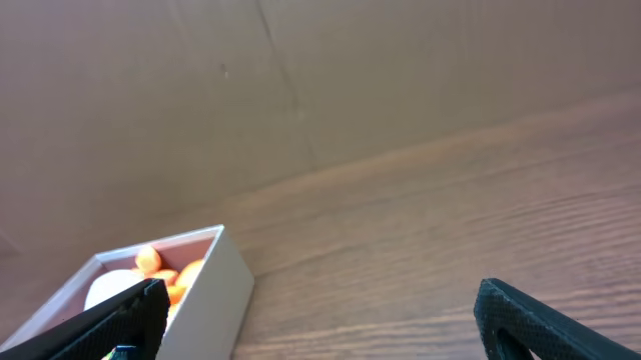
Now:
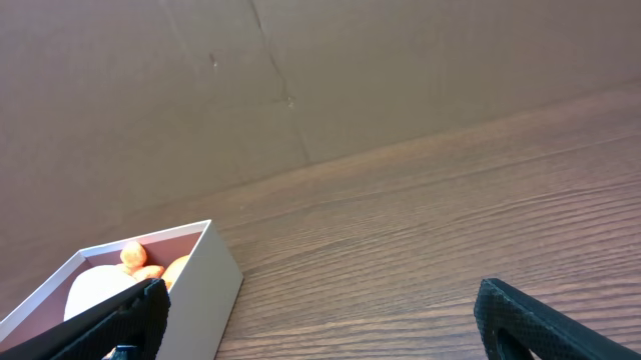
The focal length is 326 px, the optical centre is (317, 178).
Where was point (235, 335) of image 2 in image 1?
[249, 340]
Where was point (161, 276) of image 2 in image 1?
[175, 280]
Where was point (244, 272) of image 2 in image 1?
[256, 277]
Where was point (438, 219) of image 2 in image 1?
[448, 223]
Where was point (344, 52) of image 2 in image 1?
[352, 57]
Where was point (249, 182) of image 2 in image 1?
[259, 186]
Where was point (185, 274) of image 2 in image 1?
[200, 279]
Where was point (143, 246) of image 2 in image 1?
[157, 251]
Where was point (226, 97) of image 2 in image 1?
[236, 103]
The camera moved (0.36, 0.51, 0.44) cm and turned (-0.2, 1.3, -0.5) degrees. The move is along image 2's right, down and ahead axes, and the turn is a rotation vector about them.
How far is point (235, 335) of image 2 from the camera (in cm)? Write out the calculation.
Same point in image 1: (249, 340)
Lens distortion: small
With the camera's turn undone = (249, 340) rotated by (0.2, -1.3, 0.5) degrees = (240, 339)
Disparity in x = 240 - 235 = 5 px, too small to triangulate
Depth ≈ 32.9 cm
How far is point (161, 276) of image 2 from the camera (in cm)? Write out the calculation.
Same point in image 1: (175, 280)
Lens distortion: small
With the camera's turn undone = (175, 280) rotated by (0.2, -1.3, 0.5) degrees = (165, 279)
Disparity in x = 165 - 161 = 4 px, too small to triangulate
Depth ≈ 36.4 cm
